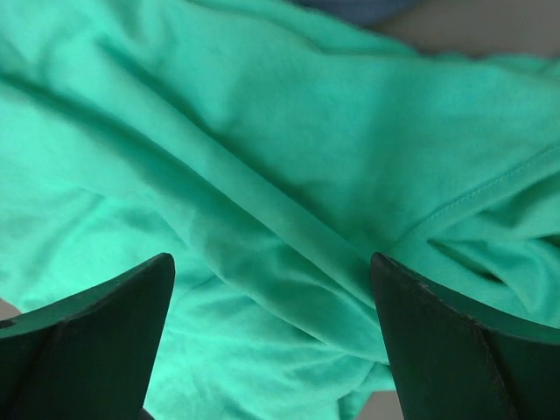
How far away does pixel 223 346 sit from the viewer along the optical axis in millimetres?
205

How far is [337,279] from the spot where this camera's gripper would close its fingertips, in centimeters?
3.6

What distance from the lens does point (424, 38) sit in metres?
0.172

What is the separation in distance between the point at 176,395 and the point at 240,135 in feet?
0.597

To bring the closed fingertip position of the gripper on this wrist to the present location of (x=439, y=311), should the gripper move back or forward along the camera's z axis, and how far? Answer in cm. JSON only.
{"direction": "back", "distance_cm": 6.2}

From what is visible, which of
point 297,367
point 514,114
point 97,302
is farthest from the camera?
point 297,367

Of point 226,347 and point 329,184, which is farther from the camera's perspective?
point 226,347

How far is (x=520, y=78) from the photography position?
0.155m

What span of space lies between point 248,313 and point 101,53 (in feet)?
0.500

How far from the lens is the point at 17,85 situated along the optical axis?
0.176 meters

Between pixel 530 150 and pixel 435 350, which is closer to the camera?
pixel 435 350

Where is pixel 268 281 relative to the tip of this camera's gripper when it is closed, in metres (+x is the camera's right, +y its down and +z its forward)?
(-0.002, 0.014, 0.023)

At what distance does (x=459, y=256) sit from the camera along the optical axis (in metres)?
0.178

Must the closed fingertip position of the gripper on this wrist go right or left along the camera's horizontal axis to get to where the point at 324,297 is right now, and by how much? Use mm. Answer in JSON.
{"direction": "right", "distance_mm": 26}

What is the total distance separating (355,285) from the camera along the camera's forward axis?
16.2cm

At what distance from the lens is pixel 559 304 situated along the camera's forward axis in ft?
0.553

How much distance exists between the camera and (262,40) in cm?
15.8

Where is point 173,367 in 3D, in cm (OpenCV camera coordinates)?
(-7.0, 10.2, 22.6)

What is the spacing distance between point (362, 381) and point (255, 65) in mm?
179

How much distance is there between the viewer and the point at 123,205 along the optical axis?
20.2 centimetres

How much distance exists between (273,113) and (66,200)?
139mm

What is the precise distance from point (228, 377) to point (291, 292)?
8.4cm

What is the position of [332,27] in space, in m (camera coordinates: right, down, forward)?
(0.024, -0.086, 0.158)

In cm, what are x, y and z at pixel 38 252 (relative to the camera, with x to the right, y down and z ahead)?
(-15.8, 2.6, 22.2)

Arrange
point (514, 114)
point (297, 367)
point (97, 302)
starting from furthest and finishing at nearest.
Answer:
point (297, 367)
point (514, 114)
point (97, 302)

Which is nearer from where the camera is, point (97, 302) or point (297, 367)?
point (97, 302)

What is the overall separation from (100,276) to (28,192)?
0.067 metres
